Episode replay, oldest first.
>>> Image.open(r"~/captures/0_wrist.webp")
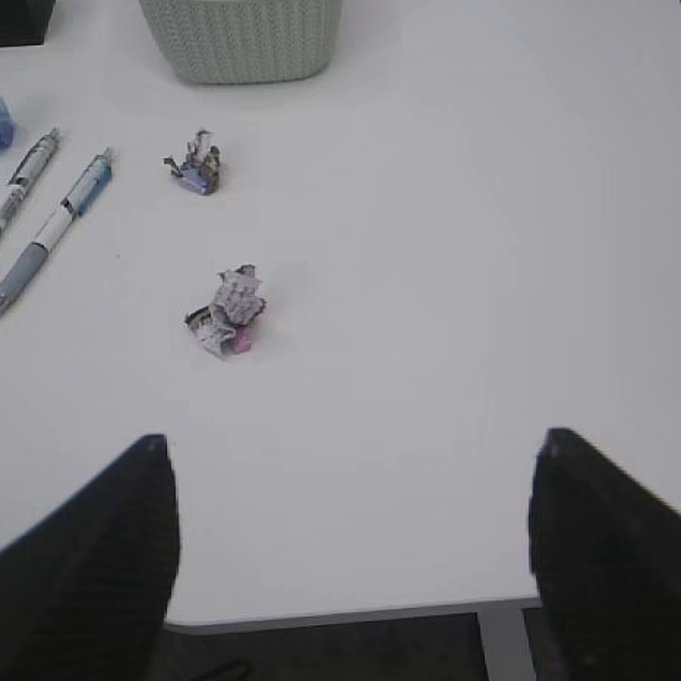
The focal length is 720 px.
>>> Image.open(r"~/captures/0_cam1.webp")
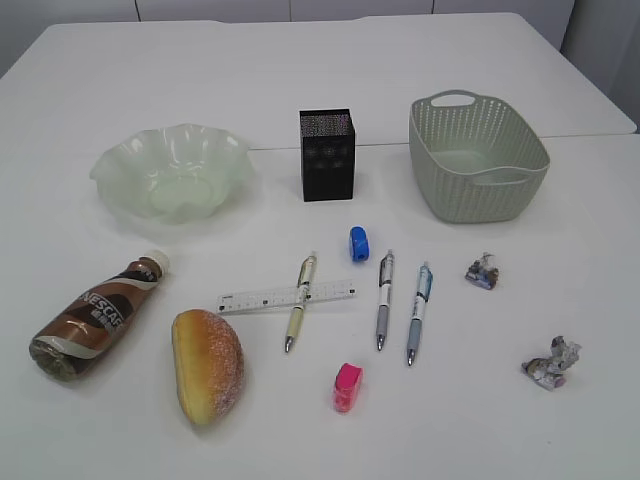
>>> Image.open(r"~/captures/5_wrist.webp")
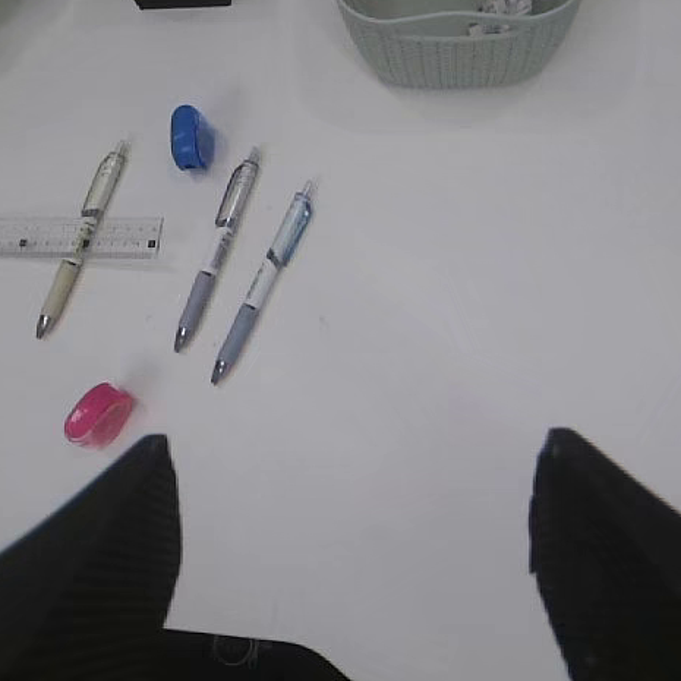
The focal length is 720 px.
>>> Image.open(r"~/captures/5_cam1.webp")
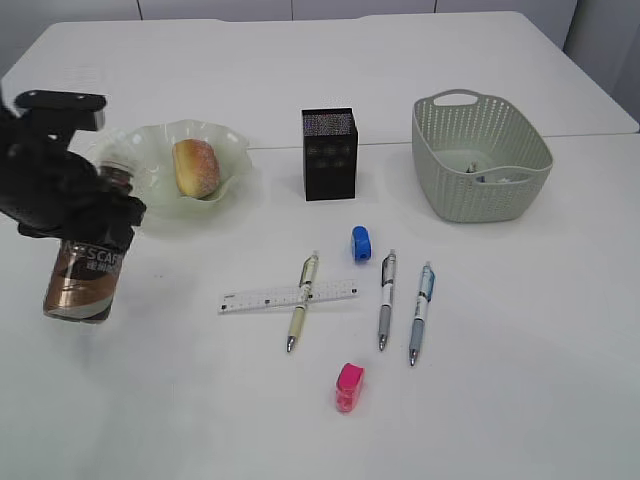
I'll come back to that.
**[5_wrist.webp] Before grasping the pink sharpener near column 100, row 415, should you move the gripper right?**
no

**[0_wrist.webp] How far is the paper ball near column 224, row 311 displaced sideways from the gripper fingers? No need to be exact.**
left 6cm

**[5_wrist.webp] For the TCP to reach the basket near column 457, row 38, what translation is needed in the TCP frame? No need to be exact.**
right 7cm, up 4cm, forward 34cm

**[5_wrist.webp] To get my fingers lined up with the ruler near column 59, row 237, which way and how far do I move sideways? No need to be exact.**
left 20cm

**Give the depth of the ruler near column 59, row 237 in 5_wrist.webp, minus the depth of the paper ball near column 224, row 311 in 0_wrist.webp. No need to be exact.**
12cm

